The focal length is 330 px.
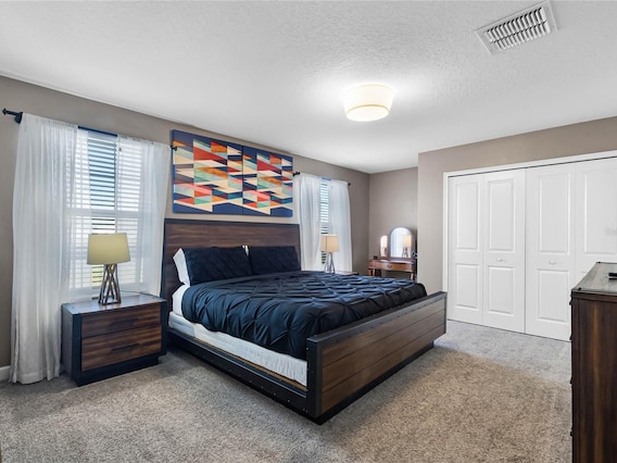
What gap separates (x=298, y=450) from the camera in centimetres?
185

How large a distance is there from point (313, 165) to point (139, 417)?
4307 millimetres

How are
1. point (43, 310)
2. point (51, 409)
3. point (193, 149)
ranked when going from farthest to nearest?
point (193, 149) → point (43, 310) → point (51, 409)

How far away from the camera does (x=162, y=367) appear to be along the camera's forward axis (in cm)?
293

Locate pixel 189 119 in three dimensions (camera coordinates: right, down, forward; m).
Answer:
(-1.33, -1.25, 3.65)

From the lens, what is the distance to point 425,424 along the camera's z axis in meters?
2.14

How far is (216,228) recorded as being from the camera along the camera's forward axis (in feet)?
13.4

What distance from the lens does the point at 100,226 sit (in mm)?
3103

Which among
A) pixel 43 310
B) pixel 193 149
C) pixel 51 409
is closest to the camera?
pixel 51 409

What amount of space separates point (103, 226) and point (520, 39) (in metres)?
3.67

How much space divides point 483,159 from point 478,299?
1905mm

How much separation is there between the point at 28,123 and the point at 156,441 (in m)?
2.68

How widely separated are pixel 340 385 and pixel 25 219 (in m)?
2.79

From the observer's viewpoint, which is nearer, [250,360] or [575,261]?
[250,360]

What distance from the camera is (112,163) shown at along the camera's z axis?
3211 mm

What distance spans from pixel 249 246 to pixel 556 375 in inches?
134

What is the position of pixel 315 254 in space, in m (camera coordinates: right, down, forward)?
(0.11, 0.38, 5.39)

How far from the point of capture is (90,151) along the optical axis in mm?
3073

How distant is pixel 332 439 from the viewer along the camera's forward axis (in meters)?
1.95

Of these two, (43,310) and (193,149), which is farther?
(193,149)

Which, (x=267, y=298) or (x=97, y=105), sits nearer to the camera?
(x=267, y=298)

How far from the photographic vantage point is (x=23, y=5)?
1.80 m

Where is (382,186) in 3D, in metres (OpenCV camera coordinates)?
(1.47, -0.89, 6.63)
